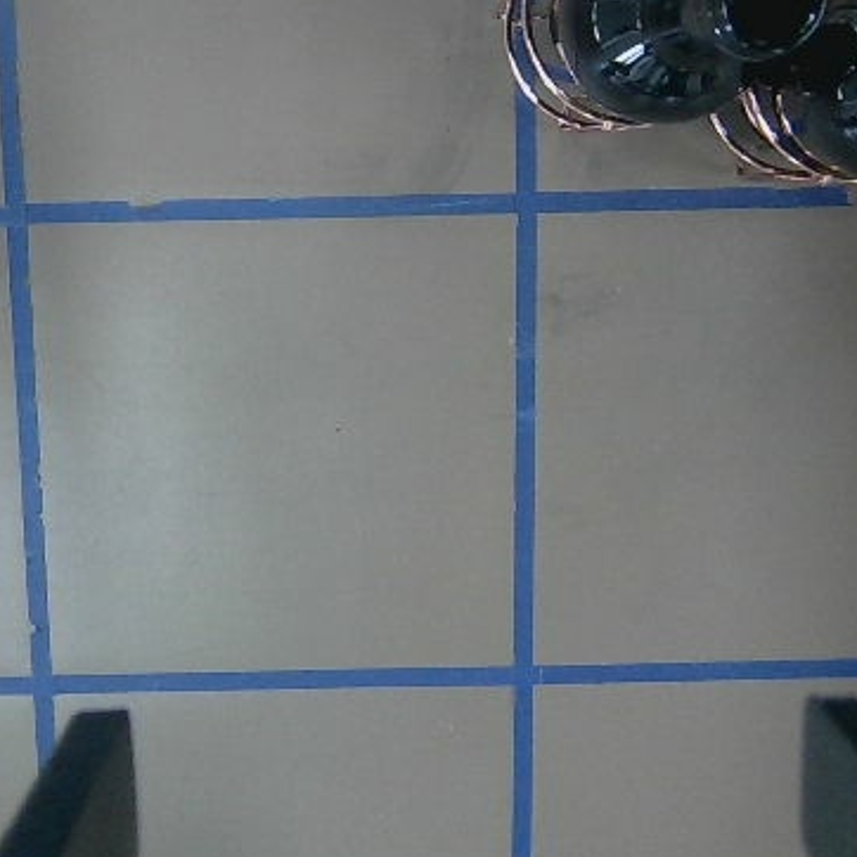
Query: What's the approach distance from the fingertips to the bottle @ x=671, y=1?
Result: 17.8 cm
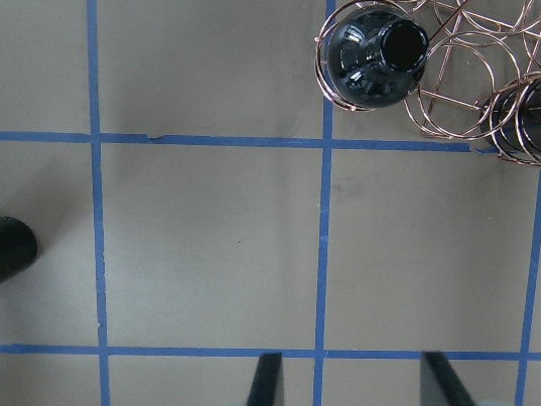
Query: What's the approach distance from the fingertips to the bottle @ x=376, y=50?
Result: 10.2 cm
